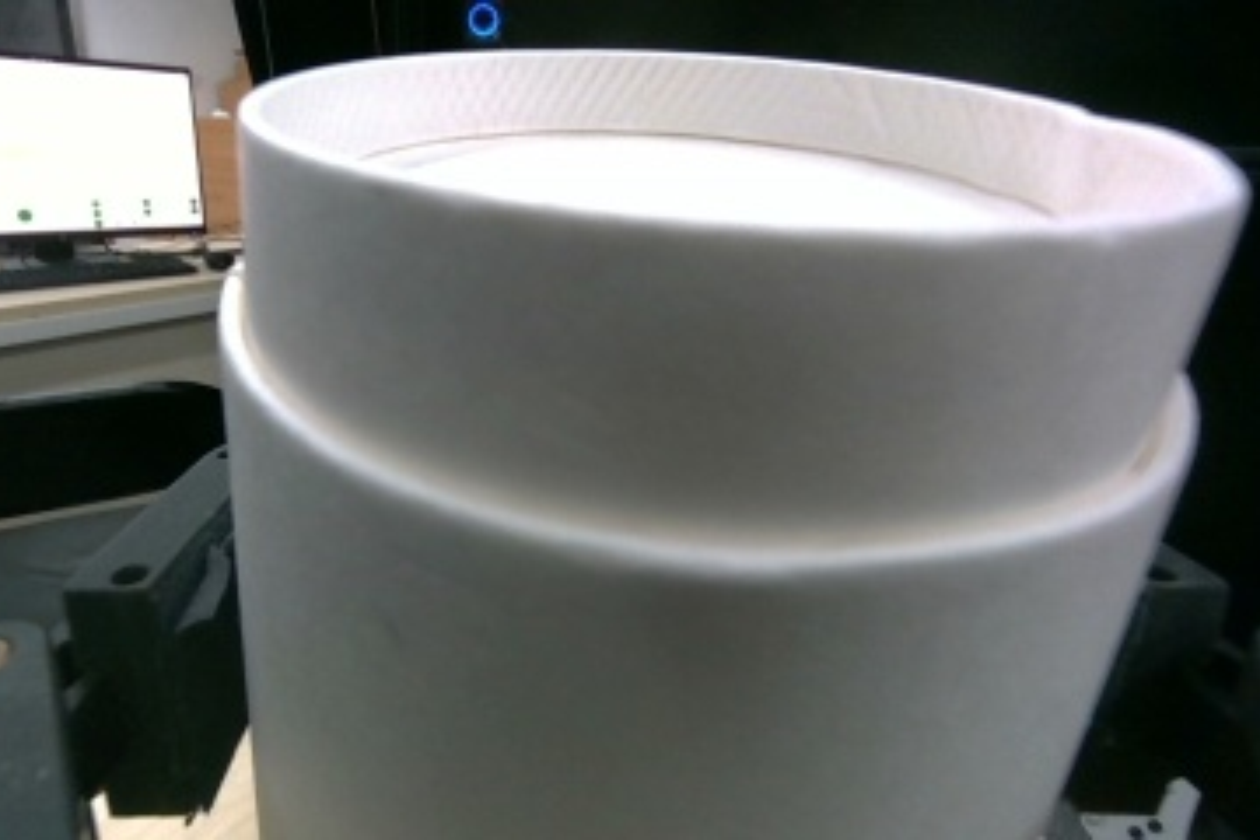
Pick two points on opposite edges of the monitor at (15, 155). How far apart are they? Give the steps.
Real span ≈ 35.1 cm
Edges: (15, 57), (15, 243)
Span in the image = 243 − 57 = 186 px
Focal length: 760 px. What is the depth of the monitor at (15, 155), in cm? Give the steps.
Distance from the camera = focal length × real span ÷ span in the image = 760 × 35.1 ÷ 186 = 143.4 cm
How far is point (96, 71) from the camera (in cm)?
155.0
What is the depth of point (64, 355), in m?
1.38
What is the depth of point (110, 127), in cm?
160.2
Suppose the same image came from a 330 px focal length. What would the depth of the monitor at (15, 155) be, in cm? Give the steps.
Distance from the camera = focal length × real span ÷ span in the image = 330 × 35.1 ÷ 186 = 62.3 cm
